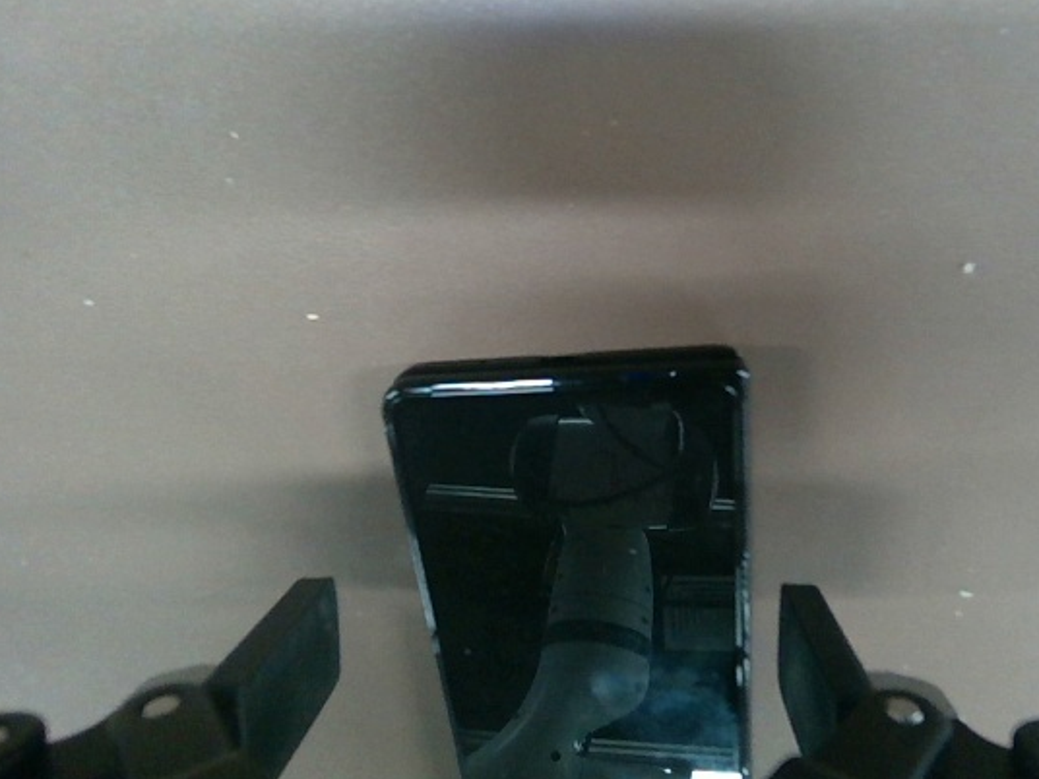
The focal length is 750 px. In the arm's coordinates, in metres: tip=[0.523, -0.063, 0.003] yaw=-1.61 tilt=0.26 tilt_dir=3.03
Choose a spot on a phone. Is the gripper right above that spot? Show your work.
Phone: pixel (578, 551)
Spot straight below the gripper: (566, 601)
Offset right in the picture ≈ 0.003 m
Offset up in the picture ≈ 0.015 m
Picture right, in the arm's axes = (cos(yaw), sin(yaw)) = (cos(-1.61), sin(-1.61)) = (-0.039, -0.999)
Picture up, in the arm's axes = (-sin(yaw), cos(yaw)) = (0.999, -0.039)
Move = offset right · picture right + offset up · picture up = 0.003 · (-0.039, -0.999) + 0.015 · (0.999, -0.039) = (0.015, -0.004) m
New position = tip + move = (0.523, -0.063) + (0.015, -0.004) = (0.538, -0.067) m
Length of the move = √(0.015² + (-0.004)²) = 0.016 m
Lined up (within 0.02 m)? 0.016 < 0.02, so yes
